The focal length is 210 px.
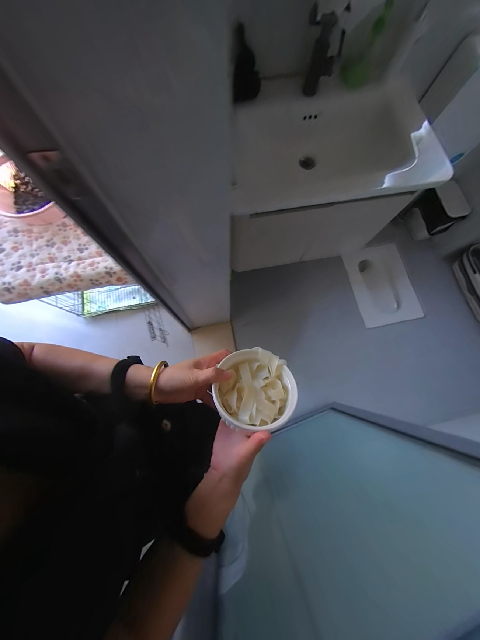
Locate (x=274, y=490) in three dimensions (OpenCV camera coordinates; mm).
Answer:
(130, 650, 810)

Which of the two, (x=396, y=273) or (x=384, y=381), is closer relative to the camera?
(x=384, y=381)

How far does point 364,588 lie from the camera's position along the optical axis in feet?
1.55

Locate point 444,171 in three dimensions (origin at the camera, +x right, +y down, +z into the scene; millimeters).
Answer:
(616, -445, 640)

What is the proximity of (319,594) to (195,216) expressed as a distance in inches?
39.70

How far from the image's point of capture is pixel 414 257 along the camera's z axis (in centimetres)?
159.1

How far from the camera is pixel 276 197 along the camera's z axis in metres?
0.60

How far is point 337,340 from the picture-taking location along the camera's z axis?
4.664ft

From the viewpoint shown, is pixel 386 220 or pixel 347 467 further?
pixel 386 220

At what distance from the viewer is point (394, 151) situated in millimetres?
667

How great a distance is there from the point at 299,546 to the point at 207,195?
1.02 metres

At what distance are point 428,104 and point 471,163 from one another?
668 millimetres

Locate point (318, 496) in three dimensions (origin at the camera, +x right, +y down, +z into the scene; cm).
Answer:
(26.5, 59.5, 71.6)

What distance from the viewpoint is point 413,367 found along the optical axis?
51.15 inches

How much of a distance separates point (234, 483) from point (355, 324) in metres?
1.40

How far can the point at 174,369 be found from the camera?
0.31 m

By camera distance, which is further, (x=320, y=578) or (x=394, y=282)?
(x=394, y=282)

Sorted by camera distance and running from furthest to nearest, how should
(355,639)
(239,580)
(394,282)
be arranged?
(394,282)
(239,580)
(355,639)

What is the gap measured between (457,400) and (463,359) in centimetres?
29.6

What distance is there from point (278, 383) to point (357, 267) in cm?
151.6

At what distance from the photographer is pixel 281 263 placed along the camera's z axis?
98.0 cm

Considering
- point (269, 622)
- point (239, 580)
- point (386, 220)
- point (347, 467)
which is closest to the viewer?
point (269, 622)

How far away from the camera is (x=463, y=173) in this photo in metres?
1.27
